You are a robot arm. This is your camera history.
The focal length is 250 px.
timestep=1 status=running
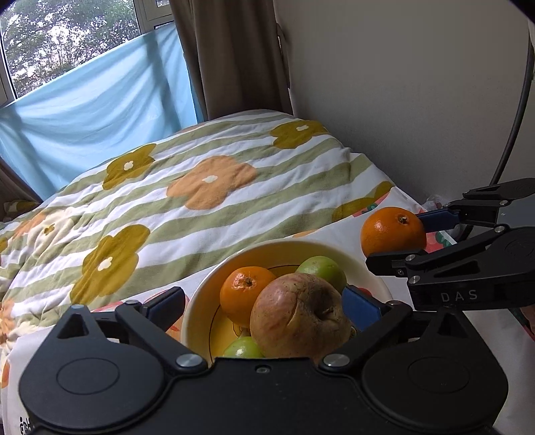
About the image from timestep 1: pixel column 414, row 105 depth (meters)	0.61
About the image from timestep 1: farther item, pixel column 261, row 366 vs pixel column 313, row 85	pixel column 313, row 85
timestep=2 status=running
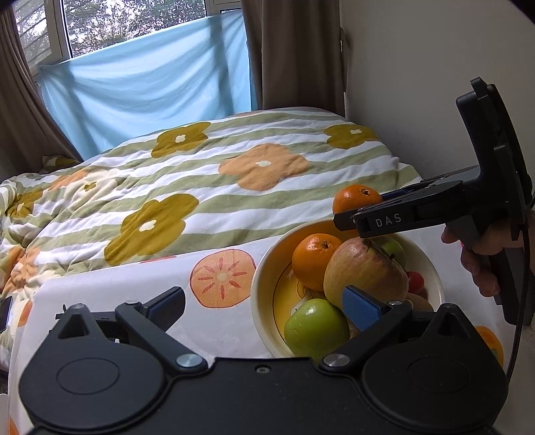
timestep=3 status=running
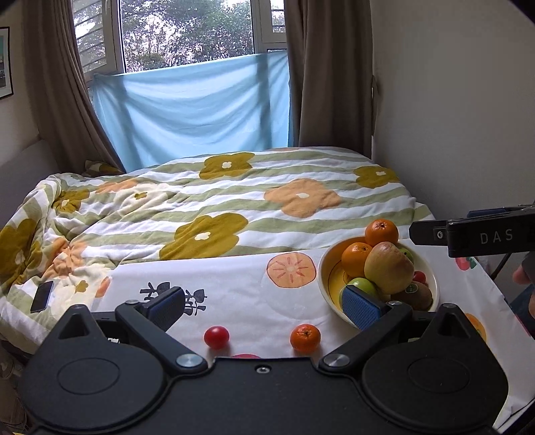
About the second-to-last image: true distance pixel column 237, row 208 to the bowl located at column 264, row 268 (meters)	0.42
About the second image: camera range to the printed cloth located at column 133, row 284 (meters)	0.29
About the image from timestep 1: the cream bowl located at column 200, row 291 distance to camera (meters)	0.24
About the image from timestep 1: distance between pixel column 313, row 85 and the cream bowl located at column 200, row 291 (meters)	1.14
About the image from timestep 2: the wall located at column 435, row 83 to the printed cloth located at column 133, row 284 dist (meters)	1.03
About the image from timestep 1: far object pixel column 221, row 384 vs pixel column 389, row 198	pixel column 389, row 198
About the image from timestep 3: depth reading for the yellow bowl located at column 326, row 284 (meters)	0.36
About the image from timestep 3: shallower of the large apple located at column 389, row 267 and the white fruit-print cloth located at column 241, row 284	large apple
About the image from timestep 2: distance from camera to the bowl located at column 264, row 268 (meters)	0.25
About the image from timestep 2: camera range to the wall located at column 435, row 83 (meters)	0.61
